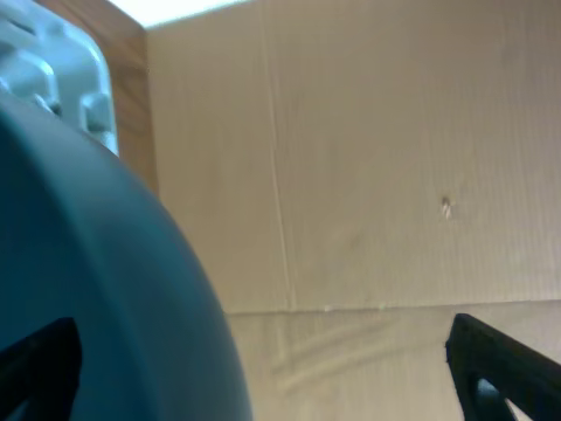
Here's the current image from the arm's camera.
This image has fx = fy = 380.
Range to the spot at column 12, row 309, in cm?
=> 14.5 cm from the camera.
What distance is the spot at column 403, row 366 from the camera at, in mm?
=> It's about 442 mm away.
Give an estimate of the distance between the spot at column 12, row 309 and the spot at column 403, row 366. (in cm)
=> Straight line: 41.2 cm.
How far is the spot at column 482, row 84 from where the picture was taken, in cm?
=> Looks like 42.2 cm.
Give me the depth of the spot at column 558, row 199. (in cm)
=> Approximately 40.5 cm.
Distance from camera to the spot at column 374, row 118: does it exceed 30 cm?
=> Yes
